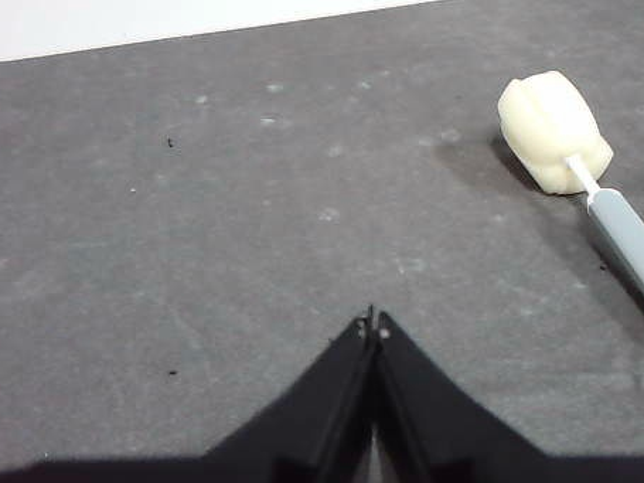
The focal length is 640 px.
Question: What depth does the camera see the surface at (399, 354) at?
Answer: ~11.0cm

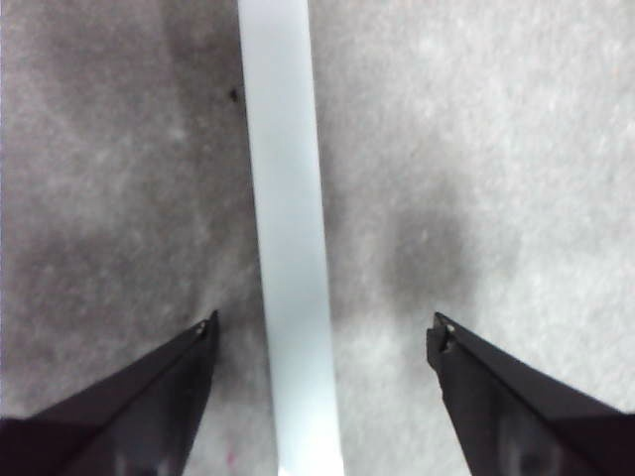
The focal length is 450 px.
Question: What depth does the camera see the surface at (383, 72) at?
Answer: ~15.4cm

